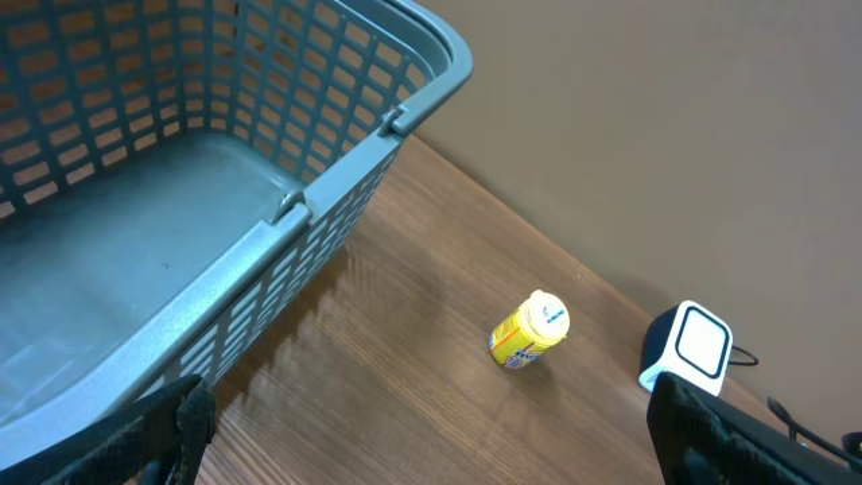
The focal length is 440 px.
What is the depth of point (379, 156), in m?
0.253
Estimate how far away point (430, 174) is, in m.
0.699
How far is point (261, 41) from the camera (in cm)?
44.3
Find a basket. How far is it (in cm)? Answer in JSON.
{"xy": [210, 119], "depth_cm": 51.4}
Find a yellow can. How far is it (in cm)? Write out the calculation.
Position in the image: (534, 329)
Opposite edges: (513, 314), (546, 349)
Size in the image = sqrt((546 - 513)^2 + (349 - 314)^2) = 48 px
Real size ≈ 5.1 cm
Distance from the camera = focal length * real size / size in the image = 440 * 5.1 / 48 = 46.8 cm
